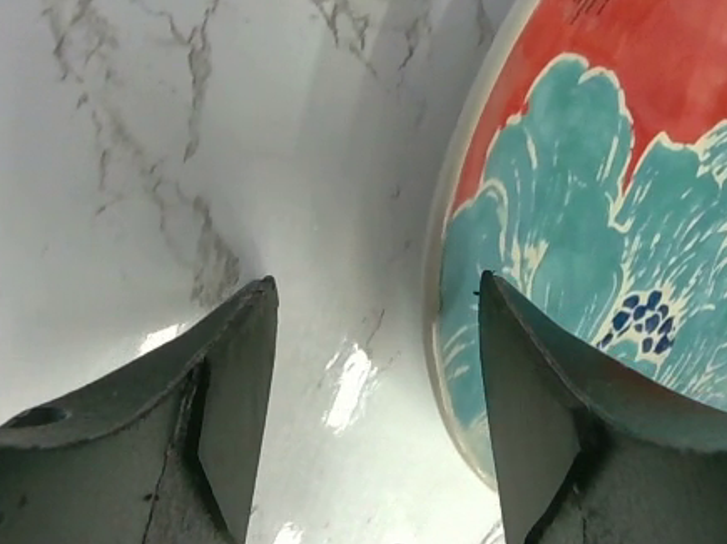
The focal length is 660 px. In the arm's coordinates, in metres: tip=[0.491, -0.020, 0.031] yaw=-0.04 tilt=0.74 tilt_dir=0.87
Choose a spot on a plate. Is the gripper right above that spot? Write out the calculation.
Plate: at (676, 164)
Where the gripper would land: (340, 267)
Gap right in the image ≈ 0.108 m
Gap up in the image ≈ 0.015 m
Image right, in the arm's axes = (cos(yaw), sin(yaw)) = (cos(-0.04), sin(-0.04)) = (0.999, -0.040)
Image up, in the arm's axes = (-sin(yaw), cos(yaw)) = (0.040, 0.999)
Move = gap right · image right + gap up · image up = 0.108 · (0.999, -0.040) + 0.015 · (0.040, 0.999) = (0.108, 0.011) m
New position = tip + move = (0.491, -0.020) + (0.108, 0.011) = (0.599, -0.009) m
Distance to move = √(0.108² + 0.011²) = 0.109 m
Lined up (within 0.02 m)? 0.109 ≥ 0.02, so no
